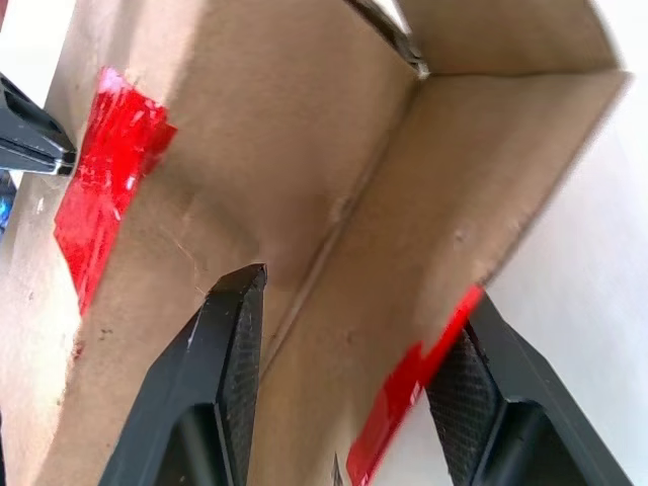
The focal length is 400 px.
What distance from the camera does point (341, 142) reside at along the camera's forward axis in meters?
0.104

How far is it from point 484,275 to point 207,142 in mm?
58

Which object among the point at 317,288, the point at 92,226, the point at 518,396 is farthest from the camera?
the point at 317,288

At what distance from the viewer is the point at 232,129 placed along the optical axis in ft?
0.273

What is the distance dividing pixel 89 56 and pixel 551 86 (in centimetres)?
11.3

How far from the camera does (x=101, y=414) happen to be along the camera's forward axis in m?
0.090

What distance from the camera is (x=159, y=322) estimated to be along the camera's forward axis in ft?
0.298

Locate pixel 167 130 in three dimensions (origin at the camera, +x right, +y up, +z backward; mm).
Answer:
(-28, 20, -75)

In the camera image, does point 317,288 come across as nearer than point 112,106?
No

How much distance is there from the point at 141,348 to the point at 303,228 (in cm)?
5.0

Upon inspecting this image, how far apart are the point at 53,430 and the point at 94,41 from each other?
9.8 cm

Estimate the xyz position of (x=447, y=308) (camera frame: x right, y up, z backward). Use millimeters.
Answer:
(21, -11, -65)

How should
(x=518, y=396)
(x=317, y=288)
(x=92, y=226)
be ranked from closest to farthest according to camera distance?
(x=518, y=396) < (x=92, y=226) < (x=317, y=288)

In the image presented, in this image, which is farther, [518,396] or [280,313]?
[280,313]

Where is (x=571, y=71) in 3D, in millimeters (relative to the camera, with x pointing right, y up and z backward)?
(44, 29, -68)

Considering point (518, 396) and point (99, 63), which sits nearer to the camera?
point (518, 396)

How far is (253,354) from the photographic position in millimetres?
78

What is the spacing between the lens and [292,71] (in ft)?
0.280

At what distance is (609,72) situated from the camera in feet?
0.204

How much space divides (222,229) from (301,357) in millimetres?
42

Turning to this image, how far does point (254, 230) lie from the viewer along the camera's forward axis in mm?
101

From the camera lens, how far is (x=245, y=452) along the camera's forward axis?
71mm

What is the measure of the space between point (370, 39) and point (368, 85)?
1.0 cm
